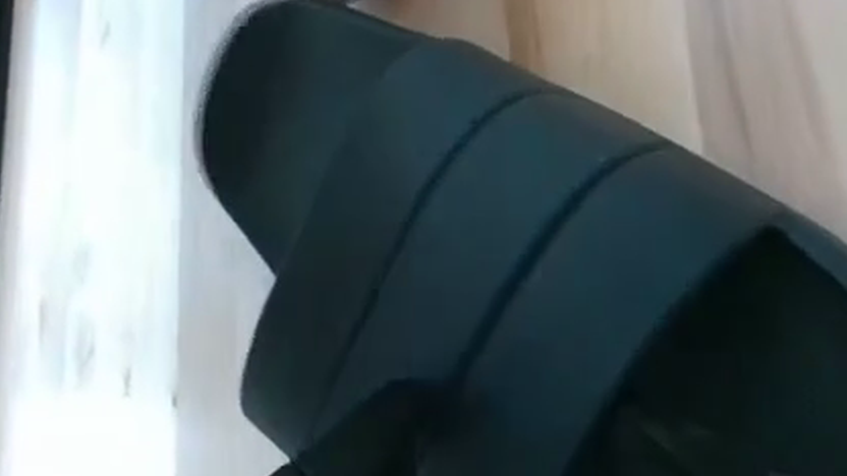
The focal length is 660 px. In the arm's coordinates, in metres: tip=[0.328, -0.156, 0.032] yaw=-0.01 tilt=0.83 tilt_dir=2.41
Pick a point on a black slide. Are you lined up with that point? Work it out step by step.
Black slide: at (522, 257)
Spot straight below the gripper: (509, 416)
Offset right in the picture ~ 0.003 m
Offset up in the picture ~ 0.026 m
Picture right, in the arm's axes = (cos(yaw), sin(yaw)) = (cos(-0.01), sin(-0.01)) = (1.000, -0.010)
Picture up, in the arm's axes = (-sin(yaw), cos(yaw)) = (0.010, 1.000)
Move = offset right * picture right + offset up * picture up = 0.003 * (1.000, -0.010) + 0.026 * (0.010, 1.000) = (0.003, 0.026) m
Goal = tip + move = (0.328, -0.156) + (0.003, 0.026) = (0.331, -0.130) m
Length of the move = sqrt(0.003**2 + 0.026**2) = 0.026 m
Lined up (within 0.02 m)? 0.026 >= 0.02, so no
